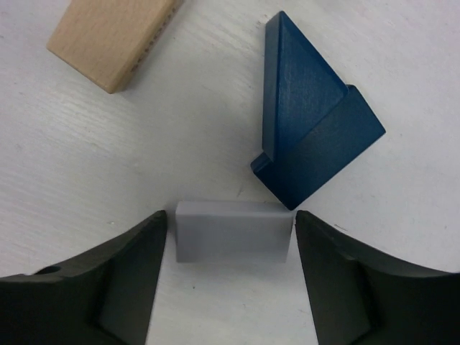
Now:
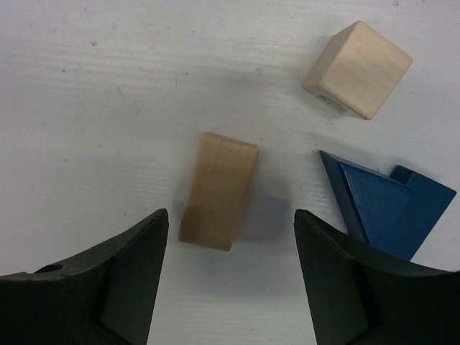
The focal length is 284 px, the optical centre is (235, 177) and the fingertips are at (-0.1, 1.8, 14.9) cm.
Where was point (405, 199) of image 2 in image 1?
[338, 96]
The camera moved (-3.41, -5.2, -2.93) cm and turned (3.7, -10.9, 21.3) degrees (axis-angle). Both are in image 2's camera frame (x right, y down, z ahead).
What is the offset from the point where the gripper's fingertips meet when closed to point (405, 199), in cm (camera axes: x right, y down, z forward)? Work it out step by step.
Same point in image 1: (338, 96)
Lens distortion: small
With the camera's turn undone = (338, 96) rotated by (-3.7, 10.9, -21.3) degrees = (363, 66)
Parallax in y = 66 - 199 = -133 px
Pixels from centre = 66 - 177 = -111 px
Depth = (focal length · move down - pixels from centre · move ahead) / parallax = (284 · (-5.2) - (-111) · (-2.93)) / (-133) = (-1476.8 - 325.23) / (-133) = -1802.03 / (-133) = 13.5 cm
Right of the camera = (x - centre x) · depth / focal length = (405 - 235) · 13.5 / 284 = 8.1 cm
Down from the camera = (y - centre y) · depth / focal length = (199 - 177) · 13.5 / 284 = 1.0 cm
Offset = (right, down, depth) - fingertips = (8.1, 1.0, 13.5) - (-0.1, 1.8, 14.9) = (8.2, -0.8, -1.4) cm
Between the fingers? no
